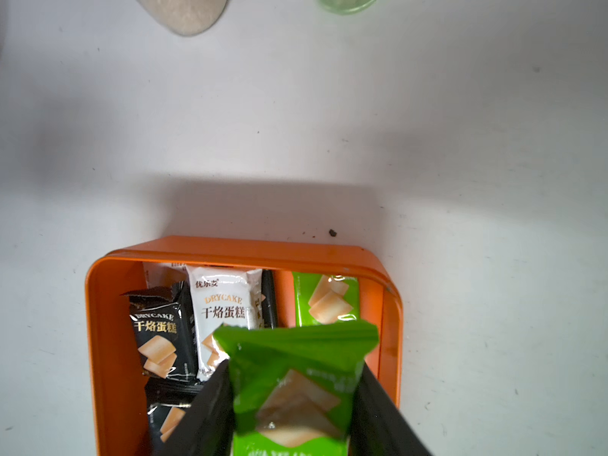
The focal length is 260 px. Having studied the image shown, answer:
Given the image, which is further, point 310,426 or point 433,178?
point 433,178

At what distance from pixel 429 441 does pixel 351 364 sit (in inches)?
7.40

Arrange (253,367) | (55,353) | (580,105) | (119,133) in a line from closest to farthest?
1. (253,367)
2. (580,105)
3. (119,133)
4. (55,353)

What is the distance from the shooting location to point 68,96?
0.19m

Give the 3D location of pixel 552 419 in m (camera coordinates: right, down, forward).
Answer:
(0.169, 0.122, 0.186)

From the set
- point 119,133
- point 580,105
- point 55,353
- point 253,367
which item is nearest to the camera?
point 253,367

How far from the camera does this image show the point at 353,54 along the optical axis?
0.17 metres

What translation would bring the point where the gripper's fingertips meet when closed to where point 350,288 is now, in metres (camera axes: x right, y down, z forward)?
(0.036, -0.013, 0.074)

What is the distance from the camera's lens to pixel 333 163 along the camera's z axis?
0.18 metres

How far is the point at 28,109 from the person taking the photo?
0.20 m

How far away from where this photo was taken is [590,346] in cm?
17.8

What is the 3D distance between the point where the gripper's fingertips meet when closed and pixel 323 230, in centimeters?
10.4

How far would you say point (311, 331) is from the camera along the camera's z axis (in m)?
0.07

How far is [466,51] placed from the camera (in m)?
0.17

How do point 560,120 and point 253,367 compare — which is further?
point 560,120

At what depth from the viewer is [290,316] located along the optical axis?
18.9 cm

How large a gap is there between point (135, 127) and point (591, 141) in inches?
12.00

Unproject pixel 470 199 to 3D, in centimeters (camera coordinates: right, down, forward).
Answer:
(10.8, -1.7, 17.4)

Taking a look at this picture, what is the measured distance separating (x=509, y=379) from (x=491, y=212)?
0.11 meters

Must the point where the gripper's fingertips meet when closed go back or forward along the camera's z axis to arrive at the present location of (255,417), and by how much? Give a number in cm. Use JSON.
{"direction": "back", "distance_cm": 2.5}

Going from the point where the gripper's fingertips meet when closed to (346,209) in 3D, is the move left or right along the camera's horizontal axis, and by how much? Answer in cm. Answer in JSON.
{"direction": "right", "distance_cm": 3.5}

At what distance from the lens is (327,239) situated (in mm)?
186

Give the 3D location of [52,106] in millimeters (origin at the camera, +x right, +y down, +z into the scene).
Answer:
(-204, -92, 193)

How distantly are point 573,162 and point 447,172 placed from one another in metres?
0.07

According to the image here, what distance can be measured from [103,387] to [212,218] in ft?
0.40

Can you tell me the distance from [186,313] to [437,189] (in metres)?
0.18

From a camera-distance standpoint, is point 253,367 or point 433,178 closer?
point 253,367
